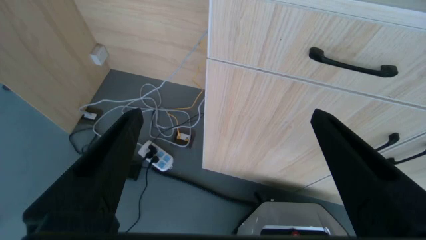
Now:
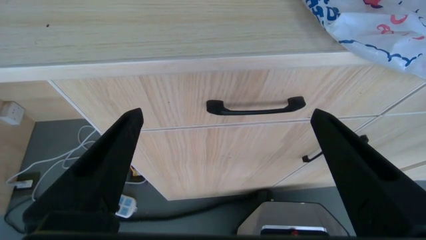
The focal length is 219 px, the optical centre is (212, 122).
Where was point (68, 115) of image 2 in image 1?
[140, 71]
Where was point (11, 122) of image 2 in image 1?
[96, 61]
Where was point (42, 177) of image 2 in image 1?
[103, 115]
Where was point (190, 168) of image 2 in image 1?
[248, 128]
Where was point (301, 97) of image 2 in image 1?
[395, 67]
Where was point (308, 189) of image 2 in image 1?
[338, 204]
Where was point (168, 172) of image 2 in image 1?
[227, 127]
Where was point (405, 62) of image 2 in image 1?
out of view
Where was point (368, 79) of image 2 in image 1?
out of view
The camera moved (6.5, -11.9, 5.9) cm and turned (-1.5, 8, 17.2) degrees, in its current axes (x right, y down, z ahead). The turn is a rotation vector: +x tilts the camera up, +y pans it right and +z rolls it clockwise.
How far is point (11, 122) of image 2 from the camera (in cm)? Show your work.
Match in image 1: (96, 61)
Lens distortion: small
With the camera's turn undone = (96, 61) rotated by (1.5, -8, -17.2) degrees = (37, 94)
Shift in y = 94 - 122 = -28 px
Pixels from centre = 94 - 122 = -28 px
Depth = (focal length × move down - pixels from centre × move ahead) / shift = (219 × (-11.9) - (-28) × 5.9) / (-28) = (-2606.1 - (-165.2)) / (-28) = -2440.9 / (-28) = 87.2 cm
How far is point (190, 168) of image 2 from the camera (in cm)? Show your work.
Match in image 1: (248, 128)
Lens distortion: small
With the camera's turn undone = (248, 128) rotated by (1.5, -8, -17.2) degrees = (217, 116)
Shift in y = 116 - 168 = -52 px
Pixels from centre = 116 - 122 = -6 px
Depth = (focal length × move down - pixels from centre × move ahead) / shift = (219 × (-11.9) - (-6) × 5.9) / (-52) = (-2606.1 - (-35.4)) / (-52) = -2570.7 / (-52) = 49.4 cm
